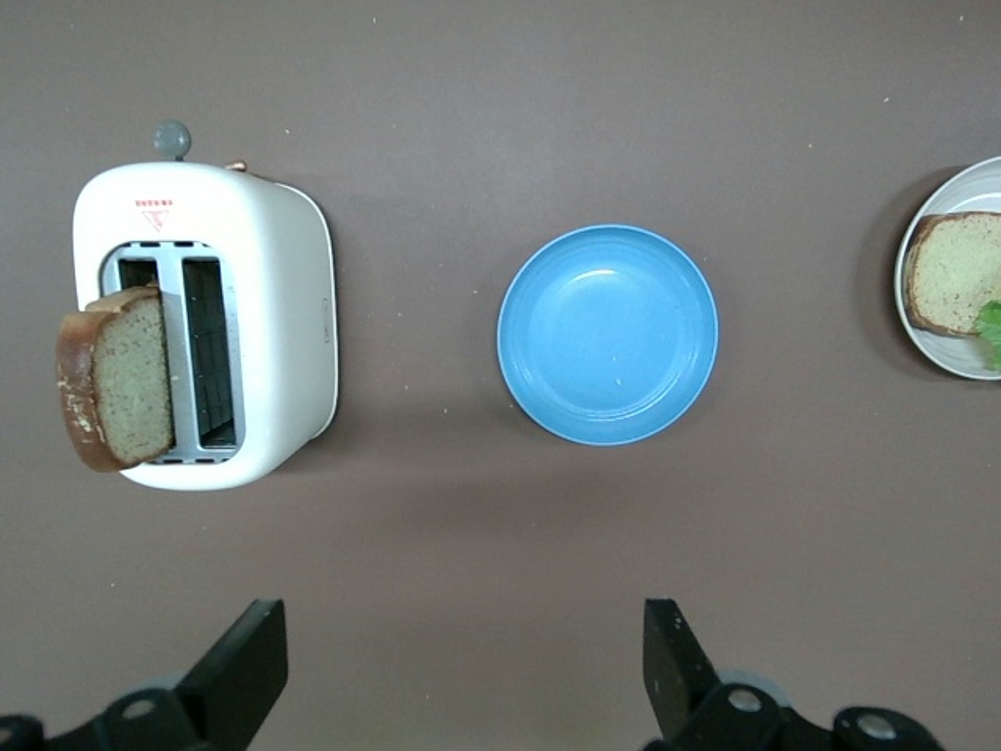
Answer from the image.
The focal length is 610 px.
Query: Suppose a caption reads 'the white toaster at (235, 249) appears on the right side of the top slice at (954, 258)'. Is the caption correct?
Result: no
Query: To swap the places of the white toaster at (235, 249) and the top slice at (954, 258), which way in the image must the top slice at (954, 258) move, left or right?
Result: left
